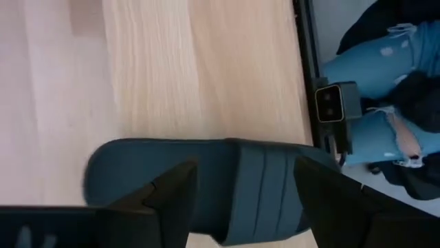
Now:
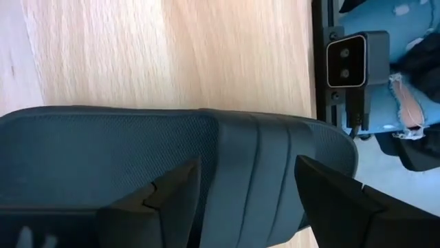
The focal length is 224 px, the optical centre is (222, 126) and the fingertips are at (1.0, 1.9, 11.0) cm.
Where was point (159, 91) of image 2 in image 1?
[194, 127]
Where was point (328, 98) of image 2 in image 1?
[321, 130]
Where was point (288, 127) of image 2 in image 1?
[286, 150]
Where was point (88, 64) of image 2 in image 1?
[148, 111]
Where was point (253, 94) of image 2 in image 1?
[262, 128]
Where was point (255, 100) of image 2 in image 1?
[264, 132]
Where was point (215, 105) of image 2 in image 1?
[236, 136]
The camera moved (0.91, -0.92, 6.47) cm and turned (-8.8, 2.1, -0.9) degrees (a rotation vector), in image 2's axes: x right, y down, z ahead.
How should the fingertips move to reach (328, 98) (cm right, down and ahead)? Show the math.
Same point in image 1: (321, 130)
Lens distortion: small
Without the rotation = (321, 130) rotated by (8.8, -2.1, 0.9) degrees = (312, 97)
Parallax in x = 312 - 328 = -16 px
Pixels from centre = 312 - 222 = 90 px
Depth = (focal length · move right - pixels from centre · move ahead) / parallax = (224 · 0.91 - 90 · 6.47) / (-16) = (203.84 - 582.3) / (-16) = -378.46 / (-16) = 23.7 cm
Right of the camera ≈ 11.4 cm
Down from the camera ≈ -2.9 cm
From the fingertips = (right, down, depth) - fingertips = (11.4, -2.9, 23.7) - (1.0, 1.9, 11.0) = (10.4, -4.8, 12.7) cm
Between the fingers? no
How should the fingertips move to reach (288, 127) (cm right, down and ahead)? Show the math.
Same point in image 1: (286, 150)
Lens distortion: small
Without the rotation = (286, 150) rotated by (8.8, -2.1, 0.9) degrees = (277, 116)
Parallax in x = 277 - 288 = -11 px
Pixels from centre = 277 - 222 = 55 px
Depth = (focal length · move right - pixels from centre · move ahead) / parallax = (224 · 0.91 - 55 · 6.47) / (-11) = (203.84 - 355.85) / (-11) = -152.01 / (-11) = 13.8 cm
Right of the camera = (x - centre x) · depth / focal length = (288 - 222) · 13.8 / 224 = 4.1 cm
Down from the camera = (y - centre y) · depth / focal length = (127 - 126) · 13.8 / 224 = 0.1 cm
From the fingertips = (right, down, depth) - fingertips = (4.1, 0.1, 13.8) - (1.0, 1.9, 11.0) = (3.1, -1.8, 2.8) cm
Between the fingers? no
